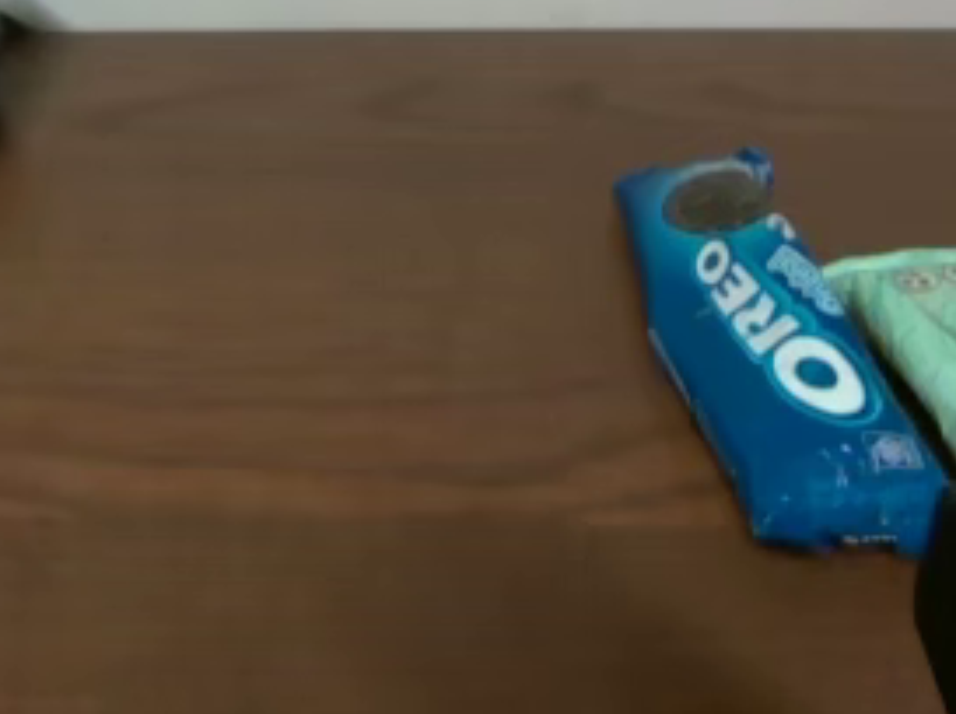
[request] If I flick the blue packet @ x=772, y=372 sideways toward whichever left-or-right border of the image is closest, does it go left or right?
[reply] Right.
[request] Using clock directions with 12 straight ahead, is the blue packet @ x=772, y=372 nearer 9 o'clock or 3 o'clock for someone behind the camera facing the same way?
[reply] 3 o'clock.
